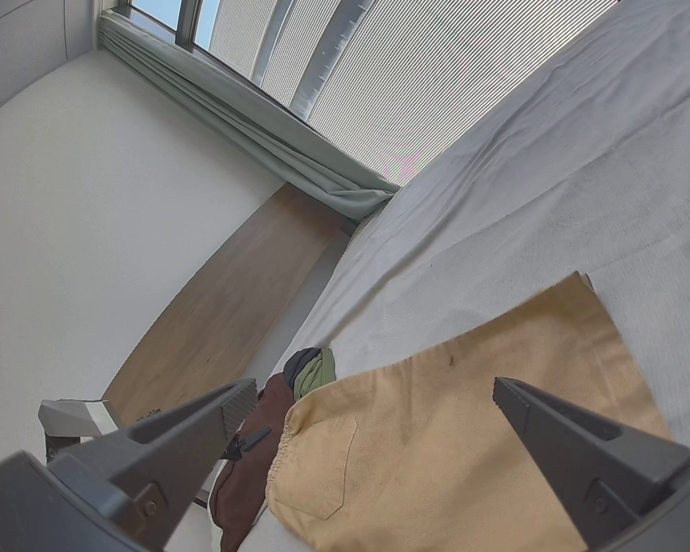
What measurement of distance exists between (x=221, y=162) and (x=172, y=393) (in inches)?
43.27

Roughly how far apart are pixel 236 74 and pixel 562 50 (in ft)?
4.700

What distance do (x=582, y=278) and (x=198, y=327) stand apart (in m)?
1.095

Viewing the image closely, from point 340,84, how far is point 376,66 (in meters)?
0.181

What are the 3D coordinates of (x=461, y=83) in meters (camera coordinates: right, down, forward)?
(0.431, -0.730, 0.750)

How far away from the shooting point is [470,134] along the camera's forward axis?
0.712m

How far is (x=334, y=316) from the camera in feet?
2.347

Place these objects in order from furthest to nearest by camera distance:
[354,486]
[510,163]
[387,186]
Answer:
[387,186] > [510,163] > [354,486]

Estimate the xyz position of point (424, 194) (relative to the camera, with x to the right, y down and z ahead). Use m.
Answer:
(0.242, -0.249, 0.733)

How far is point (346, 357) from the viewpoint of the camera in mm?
484

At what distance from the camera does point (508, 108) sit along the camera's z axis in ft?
1.756

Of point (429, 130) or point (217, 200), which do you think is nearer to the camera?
point (429, 130)

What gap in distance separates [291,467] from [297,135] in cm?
120.8

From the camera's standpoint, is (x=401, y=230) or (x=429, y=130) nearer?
(x=401, y=230)

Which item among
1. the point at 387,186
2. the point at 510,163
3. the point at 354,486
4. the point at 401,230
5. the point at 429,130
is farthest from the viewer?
the point at 387,186

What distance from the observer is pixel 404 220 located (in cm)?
73.7

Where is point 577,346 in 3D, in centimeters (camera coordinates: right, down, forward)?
(14.3, 4.8, 12.0)

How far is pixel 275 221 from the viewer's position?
1.229m

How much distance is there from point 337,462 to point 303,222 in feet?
3.821

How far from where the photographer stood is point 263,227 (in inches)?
46.96

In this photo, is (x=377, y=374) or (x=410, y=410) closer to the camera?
(x=410, y=410)

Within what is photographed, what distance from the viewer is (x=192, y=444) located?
57mm

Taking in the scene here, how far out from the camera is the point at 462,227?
393mm
